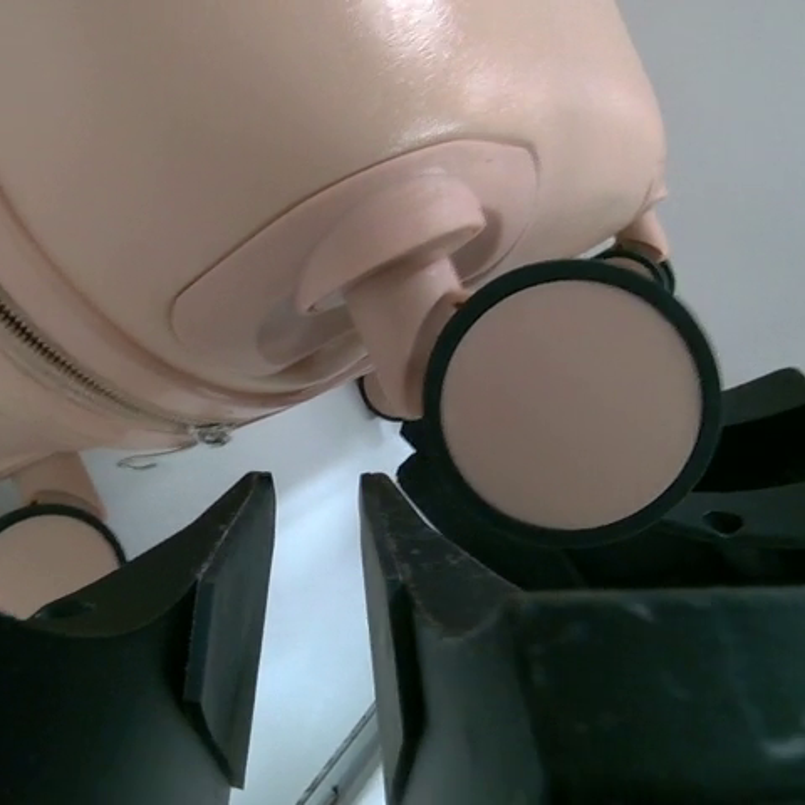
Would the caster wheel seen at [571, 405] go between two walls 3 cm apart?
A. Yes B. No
B. No
